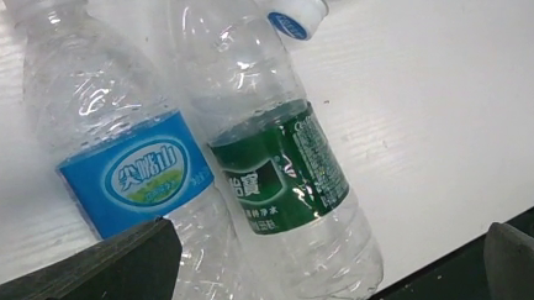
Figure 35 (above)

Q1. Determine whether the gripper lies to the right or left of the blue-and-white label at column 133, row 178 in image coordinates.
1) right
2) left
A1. 1

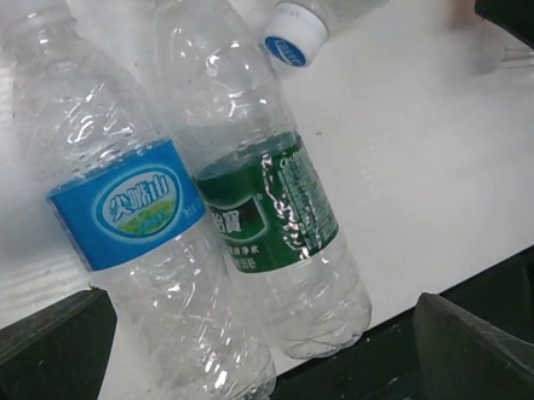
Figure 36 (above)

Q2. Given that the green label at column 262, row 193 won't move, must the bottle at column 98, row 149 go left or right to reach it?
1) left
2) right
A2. 2

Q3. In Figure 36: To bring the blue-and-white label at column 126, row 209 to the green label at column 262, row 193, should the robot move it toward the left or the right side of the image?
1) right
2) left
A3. 1

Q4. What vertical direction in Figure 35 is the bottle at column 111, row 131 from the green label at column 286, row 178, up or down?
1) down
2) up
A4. 2

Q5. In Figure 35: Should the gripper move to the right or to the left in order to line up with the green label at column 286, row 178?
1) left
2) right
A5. 1

